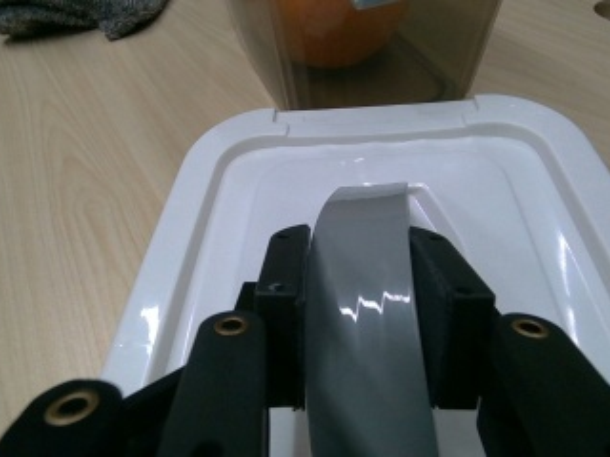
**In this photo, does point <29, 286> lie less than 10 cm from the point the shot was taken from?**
no

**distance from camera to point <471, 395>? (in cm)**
7.2 cm

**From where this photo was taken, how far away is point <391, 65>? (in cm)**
23.1 cm

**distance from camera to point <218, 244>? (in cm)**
14.5 cm

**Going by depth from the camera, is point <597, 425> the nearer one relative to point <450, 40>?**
yes

